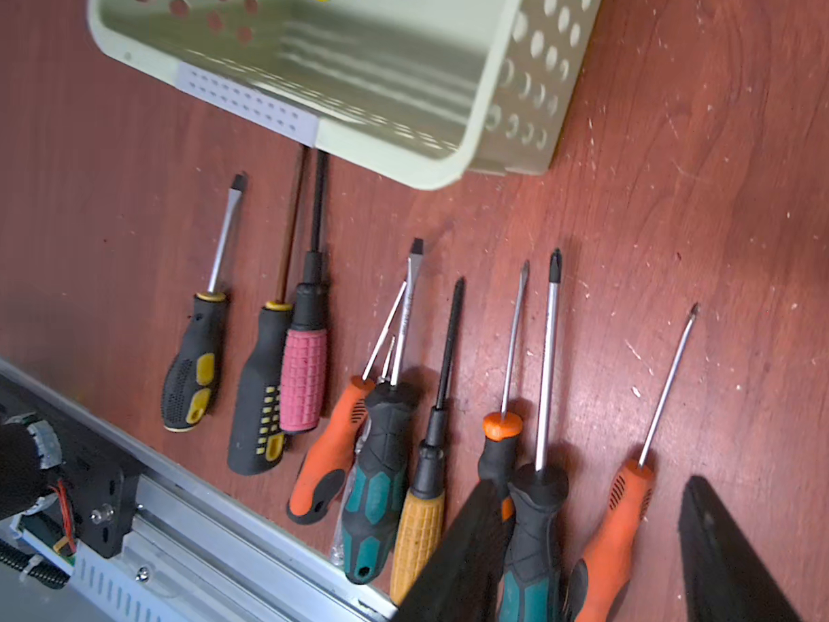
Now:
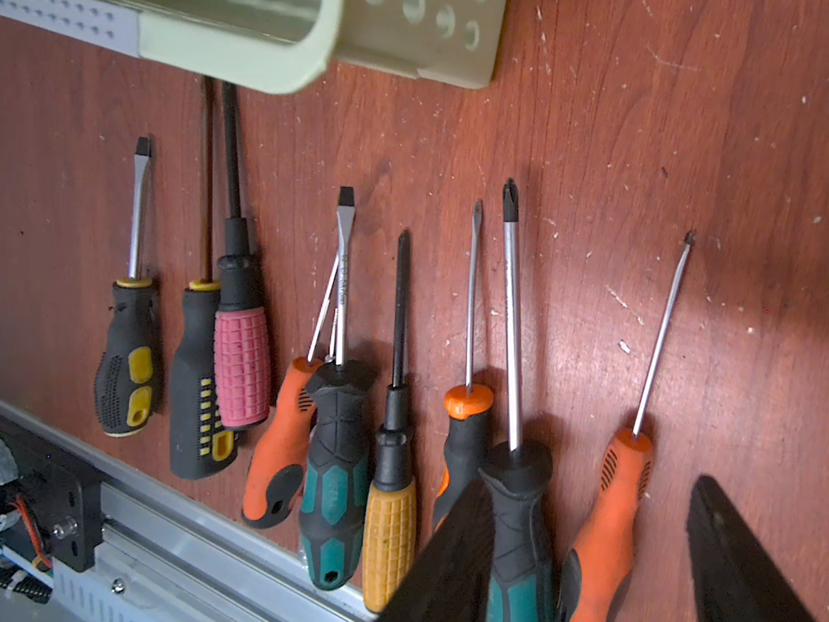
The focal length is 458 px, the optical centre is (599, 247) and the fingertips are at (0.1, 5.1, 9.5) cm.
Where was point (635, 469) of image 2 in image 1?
[639, 494]
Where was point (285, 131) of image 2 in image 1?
[367, 185]
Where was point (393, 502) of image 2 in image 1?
[427, 508]
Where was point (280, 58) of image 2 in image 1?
[428, 167]
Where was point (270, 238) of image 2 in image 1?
[340, 271]
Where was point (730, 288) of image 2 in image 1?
[724, 352]
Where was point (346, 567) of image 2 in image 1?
[378, 564]
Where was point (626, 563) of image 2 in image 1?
[625, 573]
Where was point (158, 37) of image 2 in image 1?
[332, 136]
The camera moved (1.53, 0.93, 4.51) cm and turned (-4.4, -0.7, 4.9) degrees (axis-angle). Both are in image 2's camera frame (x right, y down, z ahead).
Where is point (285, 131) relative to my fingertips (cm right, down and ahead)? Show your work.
Match in image 1: (367, 185)
Lens distortion: small
With the camera's turn undone = (367, 185) rotated by (4.4, 0.7, -4.9) degrees = (365, 169)
Parallax in x = 365 − 285 = 80 px
Pixels from centre = 365 − 599 = -234 px
Depth = (focal length × move right − pixels from centre × move ahead) / parallax = (458 × 1.53 − (-234) × 4.51) / 80 = (700.74 − (-1055.34)) / 80 = 1756.08 / 80 = 22.0 cm
Right of the camera ≈ -15.1 cm
Down from the camera ≈ -5.2 cm
From the fingertips = (right, down, depth) − fingertips = (-15.1, -5.2, 22.0) − (0.1, 5.1, 9.5) = (-15.2, -10.3, 12.5) cm
Between the fingers? no
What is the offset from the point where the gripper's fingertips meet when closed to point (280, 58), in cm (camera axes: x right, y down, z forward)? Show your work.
Match in image 1: (428, 167)
Lens distortion: small
With the camera's turn undone = (428, 167) rotated by (4.4, 0.7, -4.9) degrees = (424, 146)
Parallax in x = 424 − 280 = 144 px
Pixels from centre = 424 − 599 = -175 px
Depth = (focal length × move right − pixels from centre × move ahead) / parallax = (458 × 1.53 − (-175) × 4.51) / 144 = (700.74 − (-789.25)) / 144 = 1489.99 / 144 = 10.3 cm
Right of the camera ≈ -7.2 cm
Down from the camera ≈ -4.0 cm
From the fingertips = (right, down, depth) − fingertips = (-7.2, -4.0, 10.3) − (0.1, 5.1, 9.5) = (-7.3, -9.1, 0.8) cm
Between the fingers? no
